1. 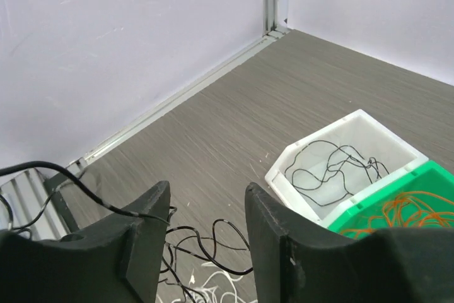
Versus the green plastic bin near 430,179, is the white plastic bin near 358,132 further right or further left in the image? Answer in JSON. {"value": "left"}
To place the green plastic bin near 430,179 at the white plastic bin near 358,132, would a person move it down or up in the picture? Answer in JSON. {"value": "up"}
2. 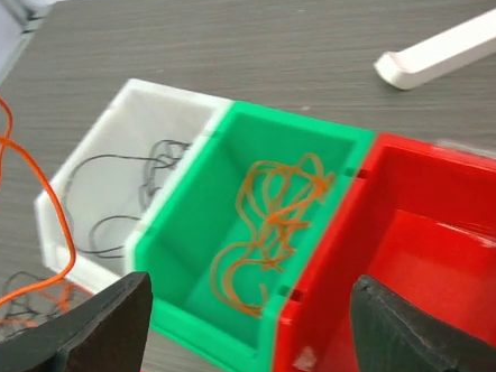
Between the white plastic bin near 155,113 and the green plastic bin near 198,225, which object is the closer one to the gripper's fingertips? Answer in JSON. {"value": "green plastic bin"}
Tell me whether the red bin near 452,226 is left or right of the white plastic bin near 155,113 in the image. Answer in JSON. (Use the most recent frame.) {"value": "right"}
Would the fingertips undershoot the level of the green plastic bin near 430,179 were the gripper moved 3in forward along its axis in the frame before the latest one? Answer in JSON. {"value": true}
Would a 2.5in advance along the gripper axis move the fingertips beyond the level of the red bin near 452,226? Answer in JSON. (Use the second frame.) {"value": false}
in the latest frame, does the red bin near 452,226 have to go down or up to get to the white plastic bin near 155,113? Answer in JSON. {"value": "up"}
